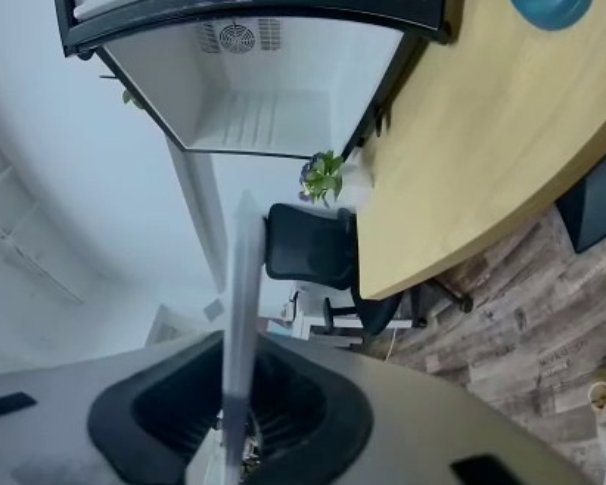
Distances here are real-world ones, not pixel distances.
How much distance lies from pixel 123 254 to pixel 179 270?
55.6 centimetres

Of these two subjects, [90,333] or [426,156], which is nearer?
[426,156]

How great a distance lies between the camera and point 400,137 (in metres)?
0.328

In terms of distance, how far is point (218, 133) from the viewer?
510mm

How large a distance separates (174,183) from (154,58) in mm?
845

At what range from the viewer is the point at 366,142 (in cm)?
47.4

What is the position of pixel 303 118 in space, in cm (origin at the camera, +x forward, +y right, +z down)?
(54.0, 1.2, -32.4)

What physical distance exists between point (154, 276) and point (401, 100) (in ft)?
7.548

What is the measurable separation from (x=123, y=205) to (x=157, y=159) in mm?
535

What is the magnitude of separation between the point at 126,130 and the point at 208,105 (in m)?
0.616

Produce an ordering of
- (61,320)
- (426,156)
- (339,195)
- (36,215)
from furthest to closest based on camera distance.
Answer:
(61,320)
(36,215)
(339,195)
(426,156)

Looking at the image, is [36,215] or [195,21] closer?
[195,21]

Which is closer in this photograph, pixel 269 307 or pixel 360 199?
pixel 360 199

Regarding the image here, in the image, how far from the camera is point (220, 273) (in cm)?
191.7

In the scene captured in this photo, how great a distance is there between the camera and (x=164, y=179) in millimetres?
979

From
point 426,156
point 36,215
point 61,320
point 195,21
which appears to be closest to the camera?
point 195,21

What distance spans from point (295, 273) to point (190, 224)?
740mm

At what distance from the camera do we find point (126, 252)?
60.65 inches

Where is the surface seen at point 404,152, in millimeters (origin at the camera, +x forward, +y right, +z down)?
(319, 157, -129)

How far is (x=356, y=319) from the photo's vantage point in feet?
4.370

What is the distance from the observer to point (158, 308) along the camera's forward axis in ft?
6.328

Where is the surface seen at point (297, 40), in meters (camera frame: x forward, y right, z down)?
(0.380, 0.014, -0.436)

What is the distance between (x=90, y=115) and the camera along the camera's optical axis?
25.24 inches
